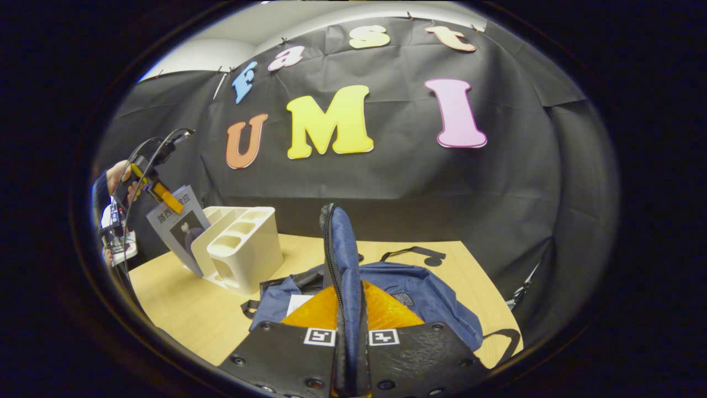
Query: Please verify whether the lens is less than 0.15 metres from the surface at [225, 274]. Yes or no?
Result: no
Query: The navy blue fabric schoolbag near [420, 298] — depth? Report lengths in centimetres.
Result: roughly 31.8 centimetres
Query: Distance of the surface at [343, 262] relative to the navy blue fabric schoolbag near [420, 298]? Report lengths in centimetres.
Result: roughly 28.3 centimetres
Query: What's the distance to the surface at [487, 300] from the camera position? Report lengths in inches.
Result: roughly 10.9 inches
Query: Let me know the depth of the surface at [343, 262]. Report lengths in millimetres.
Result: roughly 133 millimetres
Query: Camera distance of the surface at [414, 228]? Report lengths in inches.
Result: roughly 23.8 inches
